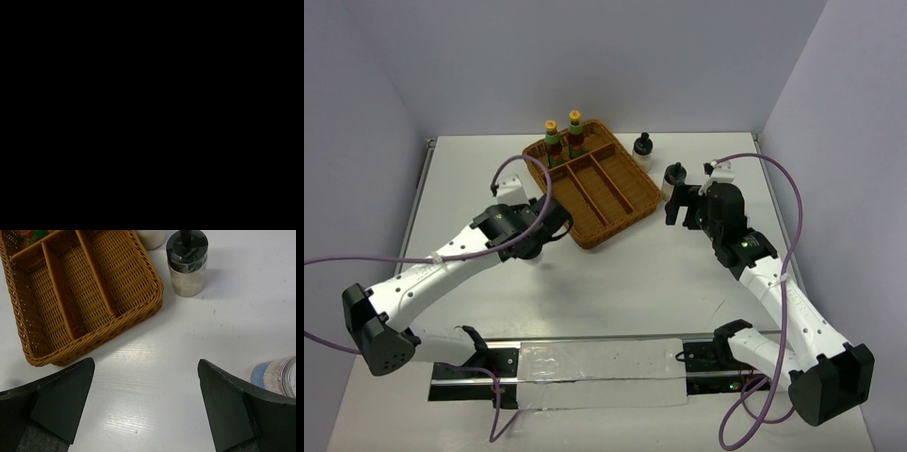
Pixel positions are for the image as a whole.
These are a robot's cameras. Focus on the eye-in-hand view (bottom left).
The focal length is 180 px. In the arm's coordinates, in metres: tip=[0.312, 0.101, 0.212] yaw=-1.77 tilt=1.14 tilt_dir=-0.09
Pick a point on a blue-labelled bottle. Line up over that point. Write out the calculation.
Blue-labelled bottle: pixel (273, 375)
Going straight down, the gripper lands at: (175, 375)
Gap right in the picture ≈ 0.123 m
Gap up in the picture ≈ -0.007 m
Picture right, in the arm's axes = (cos(yaw), sin(yaw)) = (cos(-1.77), sin(-1.77)) = (-0.198, -0.980)
Picture up, in the arm's axes = (-sin(yaw), cos(yaw)) = (0.980, -0.198)
Move = gap right × picture right + gap up × picture up = 0.123 × (-0.198, -0.980) + (-0.007) × (0.980, -0.198) = (-0.031, -0.119) m
Goal = tip + move = (0.312, 0.101) + (-0.031, -0.119) = (0.281, -0.018) m
Length of the move = √((-0.031)² + (-0.119)²) = 0.123 m
Lined up before the move (within 0.02 m)? 0.123 ≥ 0.02, so no
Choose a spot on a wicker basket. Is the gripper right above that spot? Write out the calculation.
Wicker basket: pixel (79, 294)
Going straight down, the gripper lands at: (175, 375)
Gap right in the picture ≈ -0.209 m
Gap up in the picture ≈ 0.179 m
Picture right, in the arm's axes = (cos(yaw), sin(yaw)) = (cos(-1.77), sin(-1.77)) = (-0.198, -0.980)
Picture up, in the arm's axes = (-sin(yaw), cos(yaw)) = (0.980, -0.198)
Move = gap right × picture right + gap up × picture up = -0.209 × (-0.198, -0.980) + 0.179 × (0.980, -0.198) = (0.217, 0.169) m
Goal = tip + move = (0.312, 0.101) + (0.217, 0.169) = (0.529, 0.270) m
Length of the move = √(0.217² + 0.169²) = 0.275 m
Lined up (within 0.02 m)? 0.275 ≥ 0.02, so no
